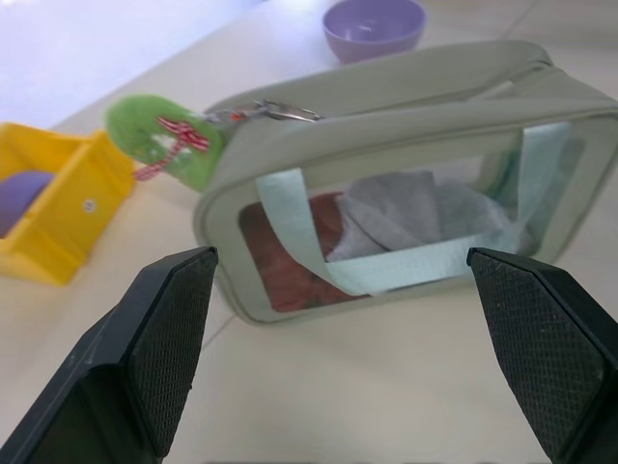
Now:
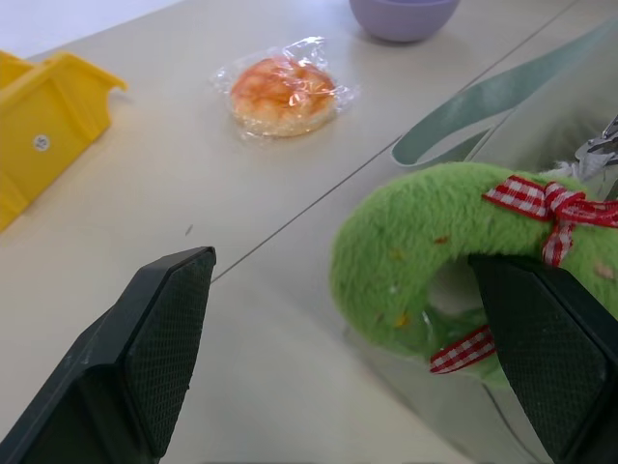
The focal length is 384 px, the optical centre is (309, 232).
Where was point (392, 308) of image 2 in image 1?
moved
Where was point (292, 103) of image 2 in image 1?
hidden
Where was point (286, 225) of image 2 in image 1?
hidden
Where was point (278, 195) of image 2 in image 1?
hidden
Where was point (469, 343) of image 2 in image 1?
moved
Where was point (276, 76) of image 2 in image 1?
hidden
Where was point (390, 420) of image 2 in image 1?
[395, 394]
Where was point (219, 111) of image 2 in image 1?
hidden
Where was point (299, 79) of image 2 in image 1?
hidden
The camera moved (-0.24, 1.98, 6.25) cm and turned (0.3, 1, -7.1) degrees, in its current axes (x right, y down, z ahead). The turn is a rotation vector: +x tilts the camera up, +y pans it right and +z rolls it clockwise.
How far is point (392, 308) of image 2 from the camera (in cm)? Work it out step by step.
Match in image 1: it moved, so can't triangulate
Depth ≈ 9.5 cm
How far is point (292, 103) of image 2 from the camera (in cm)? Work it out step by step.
Match in image 1: hidden, so can't triangulate
Depth ≈ 32.3 cm
